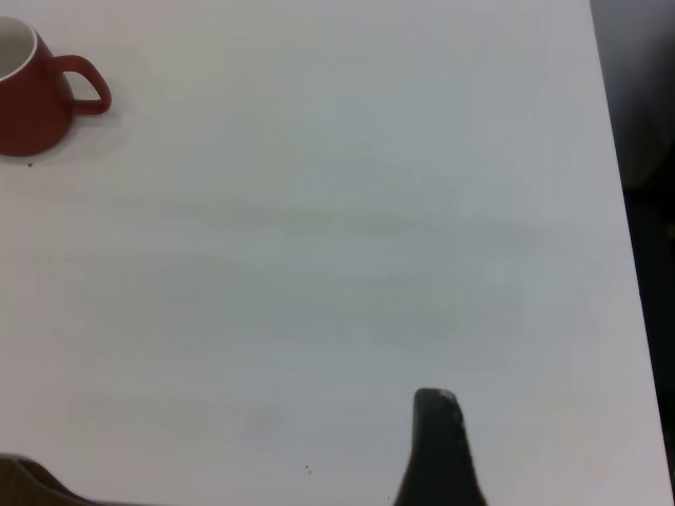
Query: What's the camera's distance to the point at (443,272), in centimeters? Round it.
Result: 52
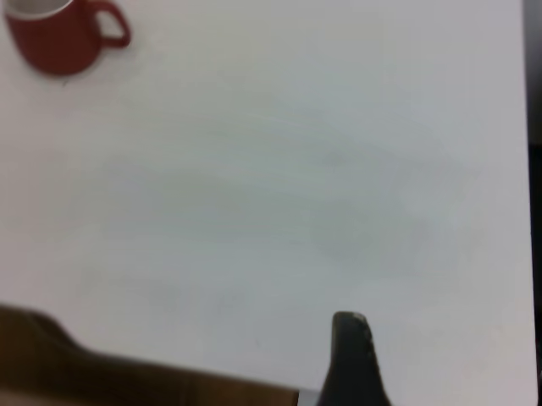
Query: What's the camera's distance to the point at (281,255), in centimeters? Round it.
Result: 50
